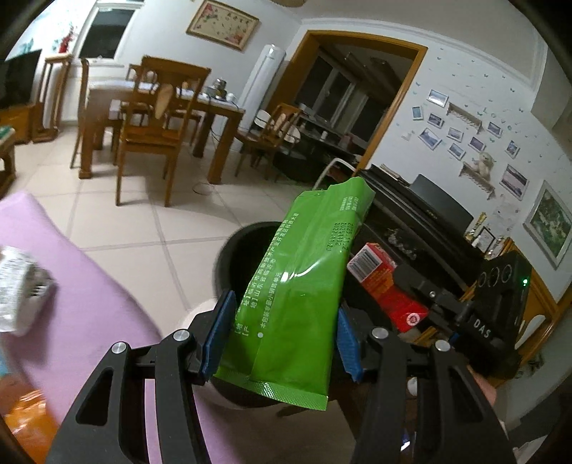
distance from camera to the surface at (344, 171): 2.93 metres
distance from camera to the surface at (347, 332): 0.08 metres
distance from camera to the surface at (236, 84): 2.85 metres
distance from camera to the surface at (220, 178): 2.07 metres
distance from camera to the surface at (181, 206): 1.56 metres
